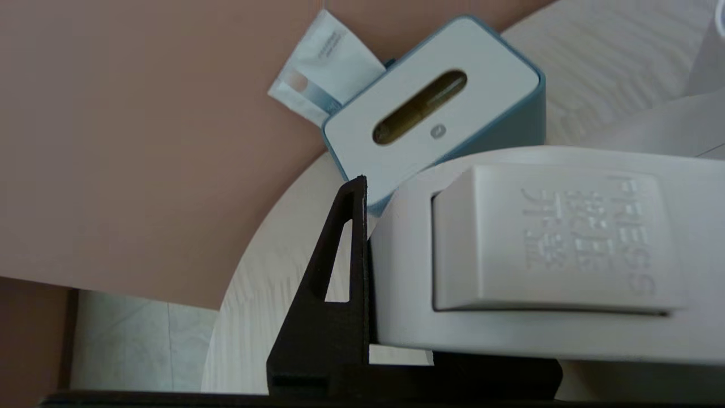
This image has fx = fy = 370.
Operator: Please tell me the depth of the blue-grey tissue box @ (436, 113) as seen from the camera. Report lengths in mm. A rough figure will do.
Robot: Depth: 308 mm.
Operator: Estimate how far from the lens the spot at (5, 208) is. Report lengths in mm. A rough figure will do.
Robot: I'd say 385 mm.
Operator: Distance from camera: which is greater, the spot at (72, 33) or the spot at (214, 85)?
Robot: That's the spot at (214, 85).
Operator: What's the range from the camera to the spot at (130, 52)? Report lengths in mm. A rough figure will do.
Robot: 305 mm or so.
